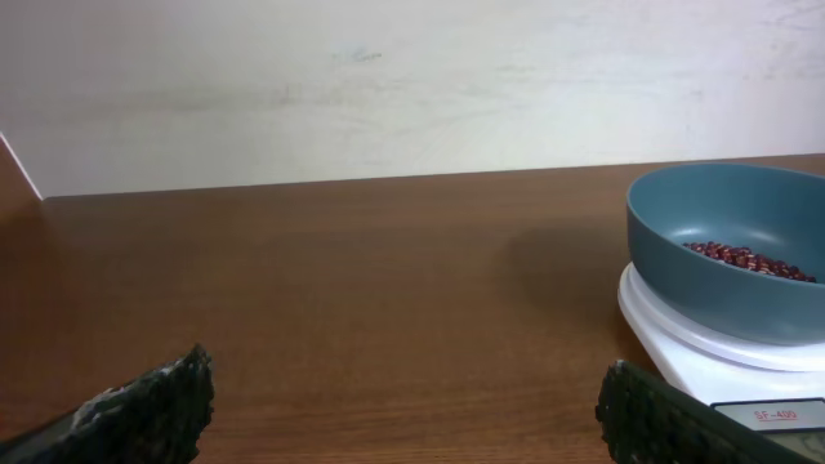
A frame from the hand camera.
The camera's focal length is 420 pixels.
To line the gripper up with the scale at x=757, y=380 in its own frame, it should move 21.4 cm right and 12.4 cm down.
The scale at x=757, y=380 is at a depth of 25.8 cm.
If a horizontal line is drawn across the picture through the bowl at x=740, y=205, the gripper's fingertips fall below it.
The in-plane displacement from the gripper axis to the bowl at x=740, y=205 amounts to 27.3 cm right and 6.0 cm down.
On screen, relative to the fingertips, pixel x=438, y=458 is lower.
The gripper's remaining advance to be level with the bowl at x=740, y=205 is 25.1 cm.
